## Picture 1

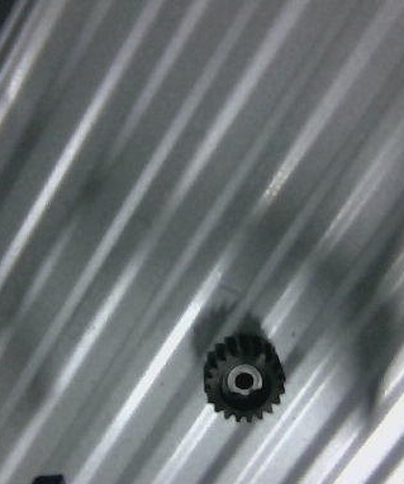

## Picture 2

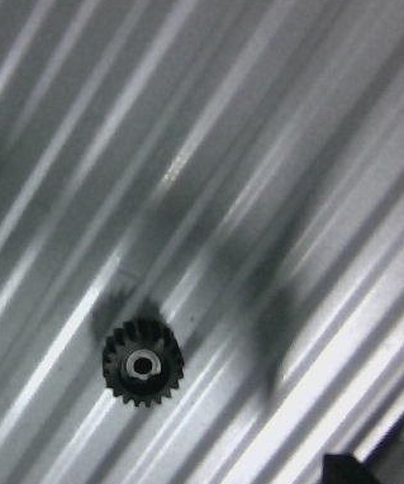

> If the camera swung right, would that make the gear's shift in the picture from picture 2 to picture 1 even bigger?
no
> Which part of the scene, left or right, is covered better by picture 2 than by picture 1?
right
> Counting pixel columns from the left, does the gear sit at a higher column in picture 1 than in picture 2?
yes
